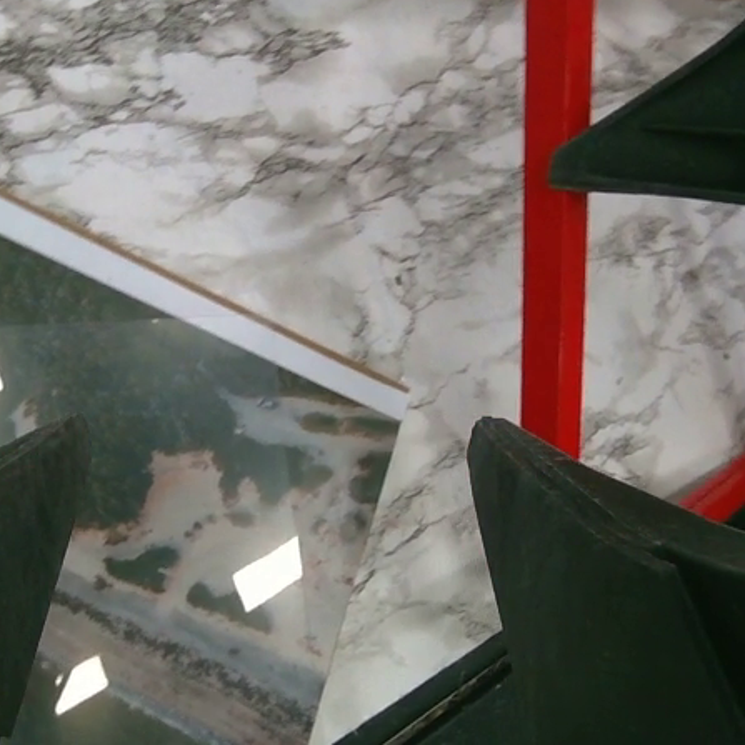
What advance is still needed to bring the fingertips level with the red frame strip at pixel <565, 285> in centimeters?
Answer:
11.5 centimetres
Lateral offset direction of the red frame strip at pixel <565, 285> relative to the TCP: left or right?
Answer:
right
